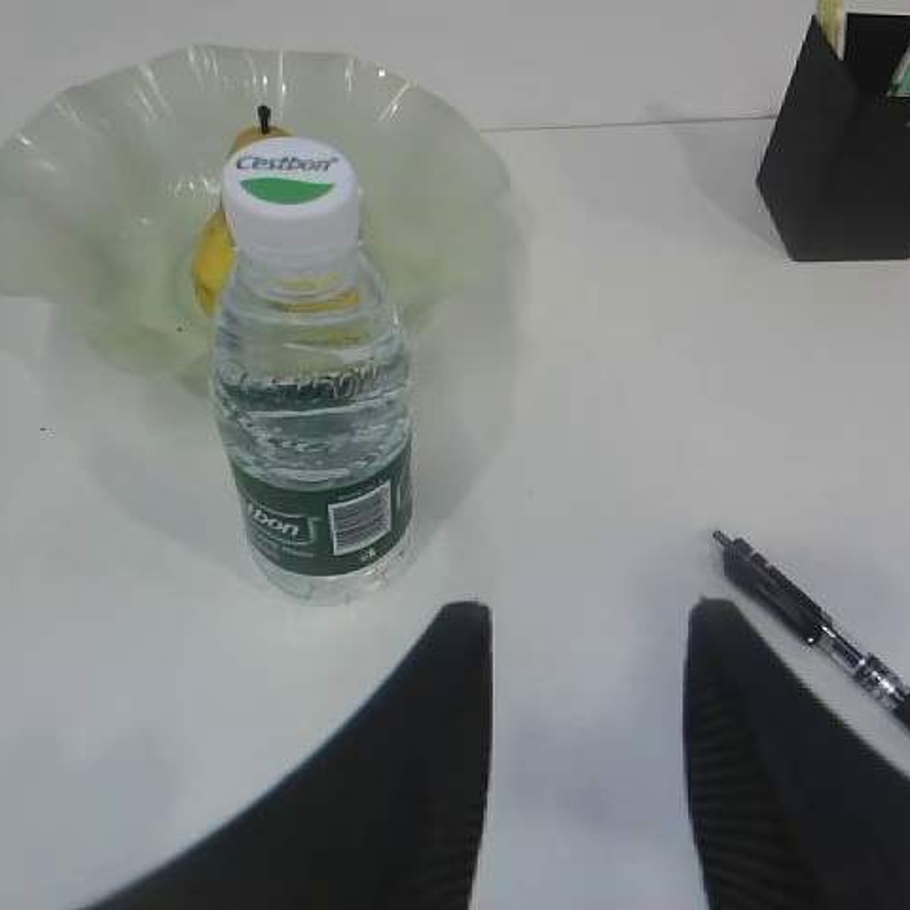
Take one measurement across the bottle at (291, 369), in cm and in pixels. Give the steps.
Physical size ≈ 5.4 cm
Endpoints: (212, 372), (407, 367)
Apparent size = √((407 - 212)² + (372 - 367)²) = 195 px
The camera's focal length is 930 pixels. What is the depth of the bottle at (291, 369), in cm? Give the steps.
Depth = focal length × physical size / apparent size = 930 × 5.4 / 195 = 25.8 cm
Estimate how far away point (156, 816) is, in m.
0.298
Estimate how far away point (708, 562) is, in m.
0.382
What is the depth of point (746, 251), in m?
0.509
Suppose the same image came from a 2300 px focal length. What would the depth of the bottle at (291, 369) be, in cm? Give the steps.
Depth = focal length × physical size / apparent size = 2300 × 5.4 / 195 = 63.7 cm
